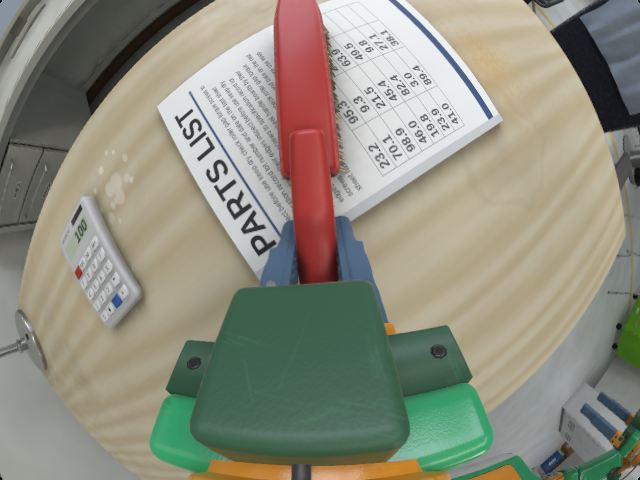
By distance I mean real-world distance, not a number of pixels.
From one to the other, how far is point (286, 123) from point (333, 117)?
2.8 cm

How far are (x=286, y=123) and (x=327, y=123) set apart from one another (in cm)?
2.4

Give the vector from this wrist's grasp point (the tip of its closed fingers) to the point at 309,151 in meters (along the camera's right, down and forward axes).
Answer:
(-0.004, -0.040, -0.046)

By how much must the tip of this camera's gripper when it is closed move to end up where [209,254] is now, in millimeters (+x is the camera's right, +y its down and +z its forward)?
(-101, 21, 39)

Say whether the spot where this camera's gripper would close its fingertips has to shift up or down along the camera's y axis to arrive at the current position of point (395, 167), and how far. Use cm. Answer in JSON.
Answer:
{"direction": "up", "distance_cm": 5.3}

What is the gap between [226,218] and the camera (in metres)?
0.195

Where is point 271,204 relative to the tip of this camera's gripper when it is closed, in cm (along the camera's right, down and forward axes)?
(-3.8, -2.1, 2.6)

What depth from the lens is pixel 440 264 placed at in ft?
0.684

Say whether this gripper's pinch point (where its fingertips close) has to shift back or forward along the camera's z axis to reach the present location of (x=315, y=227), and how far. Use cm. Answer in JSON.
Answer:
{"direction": "back", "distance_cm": 4.3}

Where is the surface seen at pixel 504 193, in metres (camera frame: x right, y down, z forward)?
(0.196, -0.049, 0.199)

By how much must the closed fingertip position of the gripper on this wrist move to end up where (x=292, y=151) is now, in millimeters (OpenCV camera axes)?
(-13, -41, -44)

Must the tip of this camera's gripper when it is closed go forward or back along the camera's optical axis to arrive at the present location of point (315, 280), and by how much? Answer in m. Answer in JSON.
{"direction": "back", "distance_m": 0.042}

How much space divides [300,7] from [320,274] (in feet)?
0.615

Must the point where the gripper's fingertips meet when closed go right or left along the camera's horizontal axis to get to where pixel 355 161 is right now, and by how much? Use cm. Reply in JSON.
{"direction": "right", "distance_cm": 3.1}

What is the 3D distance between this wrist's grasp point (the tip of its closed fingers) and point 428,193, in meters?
0.111

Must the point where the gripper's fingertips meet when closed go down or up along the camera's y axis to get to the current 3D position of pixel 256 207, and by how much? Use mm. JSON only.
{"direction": "up", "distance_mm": 19}

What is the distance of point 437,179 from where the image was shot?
0.198 m

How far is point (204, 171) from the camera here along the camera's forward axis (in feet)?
0.624

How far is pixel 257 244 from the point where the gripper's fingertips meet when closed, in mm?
60

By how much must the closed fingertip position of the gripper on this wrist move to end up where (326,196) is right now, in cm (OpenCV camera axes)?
(0.5, -1.5, -4.3)
